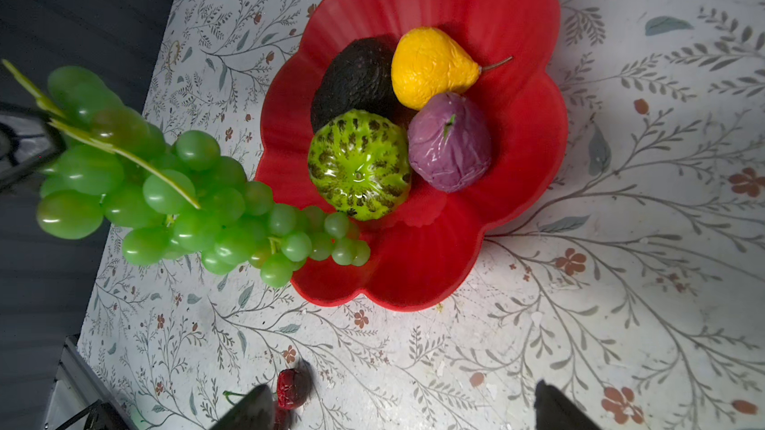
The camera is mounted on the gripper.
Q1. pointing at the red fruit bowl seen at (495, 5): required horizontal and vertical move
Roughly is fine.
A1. The move is 6 cm right and 12 cm up.

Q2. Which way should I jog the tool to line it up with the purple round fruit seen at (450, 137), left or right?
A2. Right, that's it.

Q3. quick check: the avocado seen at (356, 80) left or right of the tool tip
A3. That's left.

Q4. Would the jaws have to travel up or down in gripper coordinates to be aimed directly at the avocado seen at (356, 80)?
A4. In the gripper's own frame, pointing straight at the avocado seen at (356, 80) requires the gripper to move up.

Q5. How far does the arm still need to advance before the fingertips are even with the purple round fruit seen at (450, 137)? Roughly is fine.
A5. Looks like 11 cm.

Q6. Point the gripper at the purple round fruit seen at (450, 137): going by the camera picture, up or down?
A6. Go up.

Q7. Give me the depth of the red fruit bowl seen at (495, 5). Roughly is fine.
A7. The red fruit bowl seen at (495, 5) sits about 20 cm away.

